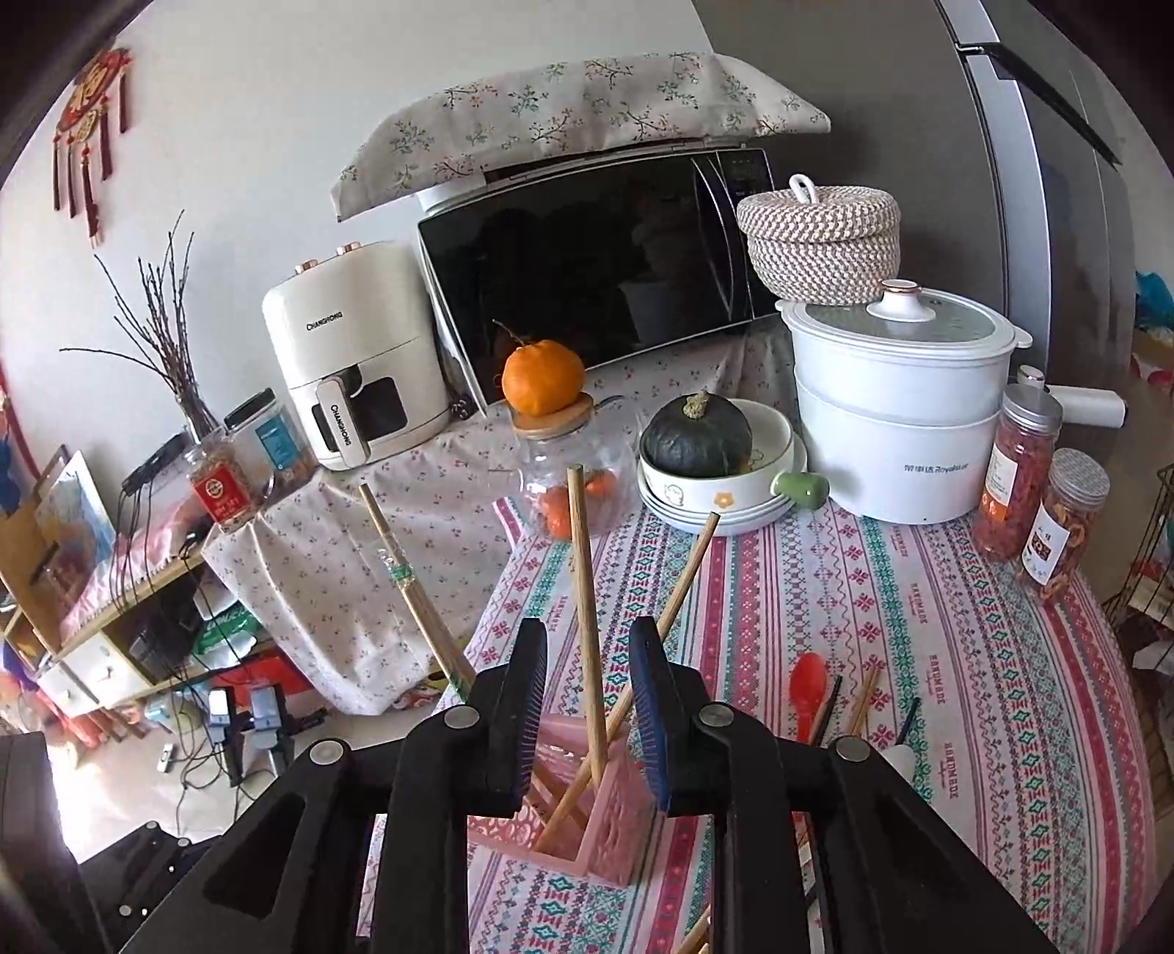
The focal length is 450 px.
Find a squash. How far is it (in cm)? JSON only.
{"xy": [698, 435], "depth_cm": 37.8}
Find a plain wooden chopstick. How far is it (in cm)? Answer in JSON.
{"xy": [577, 789], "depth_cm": 19.1}
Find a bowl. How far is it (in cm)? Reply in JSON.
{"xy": [698, 494], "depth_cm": 37.2}
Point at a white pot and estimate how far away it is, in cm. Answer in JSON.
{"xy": [915, 356], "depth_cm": 24.1}
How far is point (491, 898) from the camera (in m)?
0.203
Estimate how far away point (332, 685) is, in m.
0.667
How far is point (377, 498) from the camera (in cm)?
56.9
